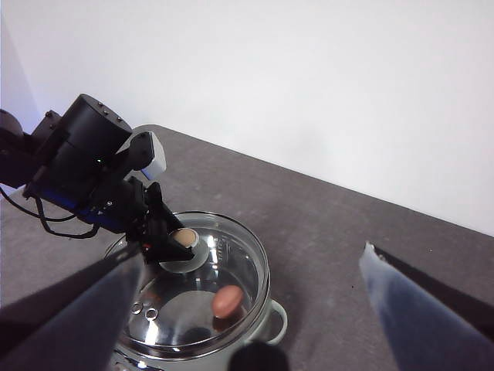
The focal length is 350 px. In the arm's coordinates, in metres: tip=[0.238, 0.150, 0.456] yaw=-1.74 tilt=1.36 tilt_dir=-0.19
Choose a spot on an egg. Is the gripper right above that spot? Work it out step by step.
Egg: pixel (227, 301)
Going straight down, the gripper lands: below the picture
Error right in the picture: about -0.013 m
Error up in the picture: about 0.234 m
Picture right, in the arm's axes = (cos(yaw), sin(yaw)) = (cos(-1.74), sin(-1.74)) = (-0.168, -0.986)
Picture up, in the arm's axes = (-sin(yaw), cos(yaw)) = (0.986, -0.168)
Move = error right * picture right + error up * picture up = -0.013 * (-0.168, -0.986) + 0.234 * (0.986, -0.168) = (0.233, -0.026) m
New position = tip + move = (0.238, 0.150) + (0.233, -0.026) = (0.471, 0.124) m
Distance to move = sqrt(0.233^2 + (-0.026)^2) = 0.234 m
Lined up (within 0.02 m)? 0.234 >= 0.02, so no
